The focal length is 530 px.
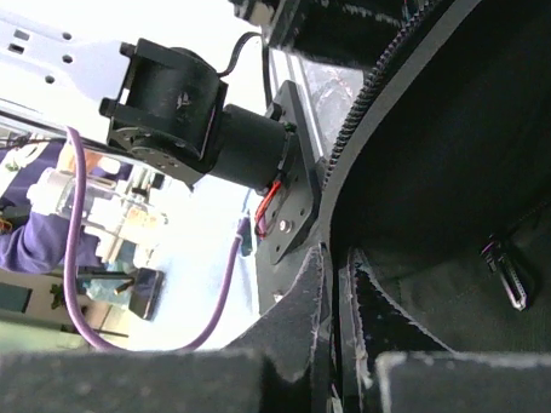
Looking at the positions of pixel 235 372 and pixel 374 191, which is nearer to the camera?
pixel 235 372

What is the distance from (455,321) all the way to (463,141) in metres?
0.092

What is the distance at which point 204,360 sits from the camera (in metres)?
0.035

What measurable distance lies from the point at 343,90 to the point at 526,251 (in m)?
0.243

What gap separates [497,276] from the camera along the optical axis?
7.91 inches

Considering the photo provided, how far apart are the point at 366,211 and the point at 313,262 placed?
0.034 meters

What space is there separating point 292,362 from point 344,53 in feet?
0.538

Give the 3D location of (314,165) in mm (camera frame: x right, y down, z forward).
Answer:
(31, -32, 408)

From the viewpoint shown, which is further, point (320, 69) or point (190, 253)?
point (190, 253)

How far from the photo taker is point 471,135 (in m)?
0.158

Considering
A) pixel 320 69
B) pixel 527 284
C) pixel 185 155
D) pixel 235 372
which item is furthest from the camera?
pixel 320 69

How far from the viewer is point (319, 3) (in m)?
0.196

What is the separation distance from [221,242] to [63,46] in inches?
10.84

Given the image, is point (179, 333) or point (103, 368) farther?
point (179, 333)

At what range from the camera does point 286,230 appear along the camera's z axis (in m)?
0.402

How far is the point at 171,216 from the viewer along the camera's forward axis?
899 millimetres

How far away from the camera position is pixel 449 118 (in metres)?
0.149

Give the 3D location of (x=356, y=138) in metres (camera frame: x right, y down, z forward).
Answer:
(0.022, -0.018, 0.136)

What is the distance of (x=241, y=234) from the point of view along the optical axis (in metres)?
0.516

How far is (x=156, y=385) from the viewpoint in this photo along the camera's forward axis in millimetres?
35

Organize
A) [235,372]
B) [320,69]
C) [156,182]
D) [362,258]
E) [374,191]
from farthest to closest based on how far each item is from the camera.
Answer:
[156,182] > [320,69] > [374,191] > [362,258] > [235,372]

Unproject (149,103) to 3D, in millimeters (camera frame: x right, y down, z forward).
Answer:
(-86, -72, 379)

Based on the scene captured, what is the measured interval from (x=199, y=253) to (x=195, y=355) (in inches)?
24.63
